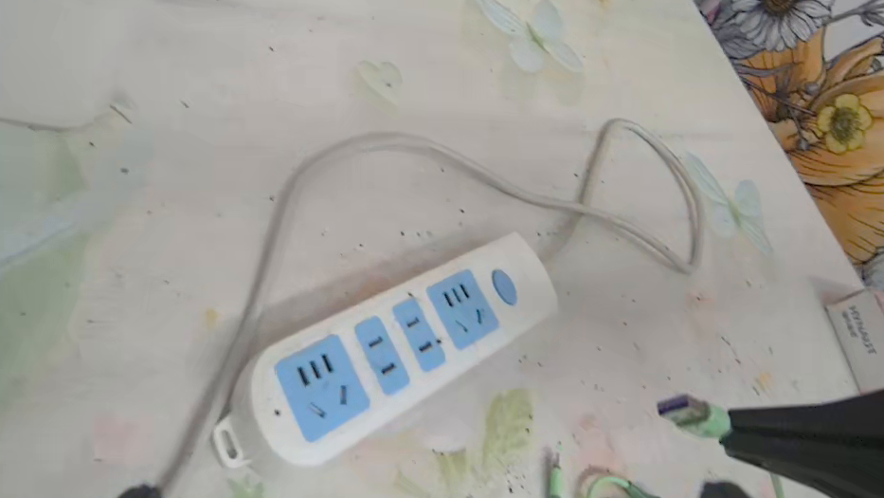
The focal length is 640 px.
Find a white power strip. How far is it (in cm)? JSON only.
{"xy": [359, 366], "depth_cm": 28.7}
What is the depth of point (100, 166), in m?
0.298
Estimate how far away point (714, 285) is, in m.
0.519
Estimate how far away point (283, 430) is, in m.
0.257
